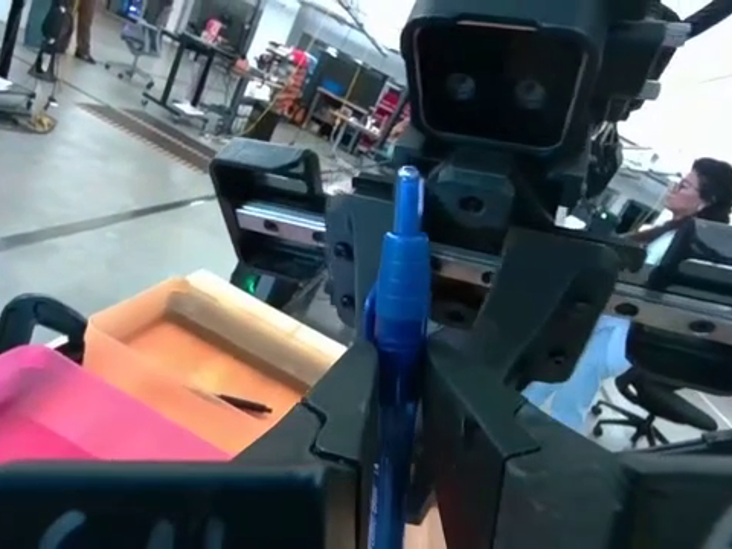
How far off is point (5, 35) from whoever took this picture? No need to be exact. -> 3.7 meters.
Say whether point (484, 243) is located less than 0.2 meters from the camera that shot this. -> Yes.
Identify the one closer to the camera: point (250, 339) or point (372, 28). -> Point (250, 339).
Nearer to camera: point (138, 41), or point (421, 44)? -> Point (421, 44).
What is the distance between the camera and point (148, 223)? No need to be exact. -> 3.1 meters.
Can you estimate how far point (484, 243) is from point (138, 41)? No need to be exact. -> 7.0 meters.
